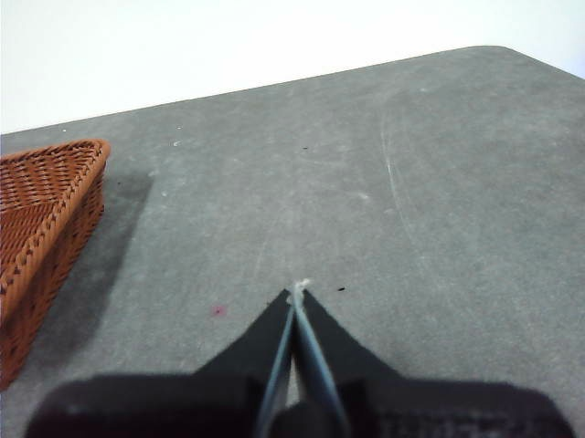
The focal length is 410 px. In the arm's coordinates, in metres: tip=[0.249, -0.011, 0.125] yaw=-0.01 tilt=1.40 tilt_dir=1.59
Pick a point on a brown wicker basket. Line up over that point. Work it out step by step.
Brown wicker basket: at (46, 241)
Where the gripper would land: below the picture
Gap right in the picture ≈ -0.183 m
Gap up in the picture ≈ 0.135 m
Picture right, in the arm's axes = (cos(yaw), sin(yaw)) = (cos(-0.01), sin(-0.01)) = (1.000, -0.010)
Picture up, in the arm's axes = (-sin(yaw), cos(yaw)) = (0.010, 1.000)
Move = gap right · picture right + gap up · picture up = -0.183 · (1.000, -0.010) + 0.135 · (0.010, 1.000) = (-0.182, 0.137) m
Goal = tip + move = (0.249, -0.011) + (-0.182, 0.137) = (0.067, 0.126) m
Distance to move = √((-0.182)² + 0.137²) = 0.228 m
Already lined up (within 0.02 m)? 0.228 ≥ 0.02, so no
